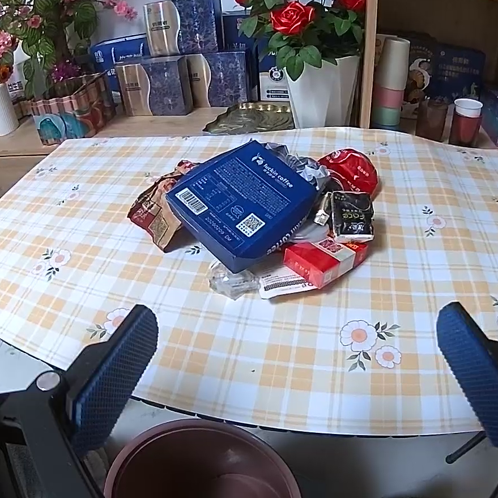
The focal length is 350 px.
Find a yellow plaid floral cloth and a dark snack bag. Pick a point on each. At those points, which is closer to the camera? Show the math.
Yellow plaid floral cloth: pixel (491, 230), depth ≈ 47.8 cm
Dark snack bag: pixel (353, 209), depth ≈ 43.1 cm
Depths: 43.1 < 47.8
Answer: dark snack bag
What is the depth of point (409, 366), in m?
0.314
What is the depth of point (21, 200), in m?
0.550
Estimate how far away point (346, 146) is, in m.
0.685
